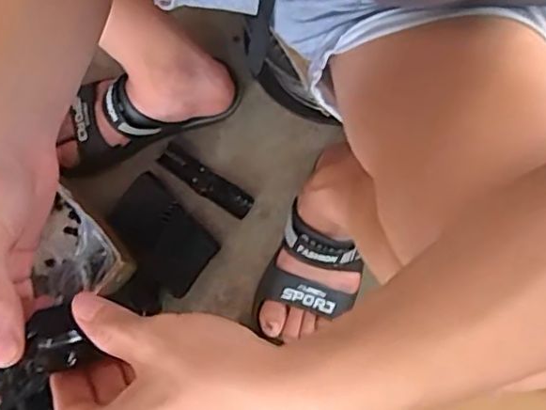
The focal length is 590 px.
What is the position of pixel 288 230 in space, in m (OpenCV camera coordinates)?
(0.018, 0.029, 0.664)

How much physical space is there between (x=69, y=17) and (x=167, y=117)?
1.068ft

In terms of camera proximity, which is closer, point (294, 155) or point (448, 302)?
point (448, 302)

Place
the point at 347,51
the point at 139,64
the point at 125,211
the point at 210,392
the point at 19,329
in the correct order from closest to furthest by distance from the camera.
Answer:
the point at 210,392 < the point at 19,329 < the point at 347,51 < the point at 139,64 < the point at 125,211

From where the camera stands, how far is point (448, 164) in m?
0.316

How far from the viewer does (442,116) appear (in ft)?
1.144

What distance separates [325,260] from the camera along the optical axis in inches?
25.57

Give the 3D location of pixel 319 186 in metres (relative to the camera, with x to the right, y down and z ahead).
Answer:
(0.049, -0.019, 0.630)

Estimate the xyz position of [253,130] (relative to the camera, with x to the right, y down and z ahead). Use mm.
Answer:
(-26, -97, 768)

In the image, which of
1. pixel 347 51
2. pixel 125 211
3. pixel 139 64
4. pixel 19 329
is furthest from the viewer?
pixel 125 211

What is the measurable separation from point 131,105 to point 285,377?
51.8cm

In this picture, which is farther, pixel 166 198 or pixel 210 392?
pixel 166 198

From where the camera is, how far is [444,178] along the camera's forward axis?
0.311 m

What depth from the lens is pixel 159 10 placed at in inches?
24.27

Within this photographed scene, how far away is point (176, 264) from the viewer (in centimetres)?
71.1

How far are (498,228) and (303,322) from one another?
459 millimetres

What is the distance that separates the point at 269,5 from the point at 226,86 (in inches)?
6.69

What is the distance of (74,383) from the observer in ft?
0.971

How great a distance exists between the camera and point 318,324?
2.245 ft

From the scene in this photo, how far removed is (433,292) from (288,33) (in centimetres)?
38.3

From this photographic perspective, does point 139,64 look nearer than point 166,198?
Yes

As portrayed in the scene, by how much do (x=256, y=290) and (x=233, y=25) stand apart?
351 millimetres

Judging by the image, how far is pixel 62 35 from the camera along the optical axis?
359mm
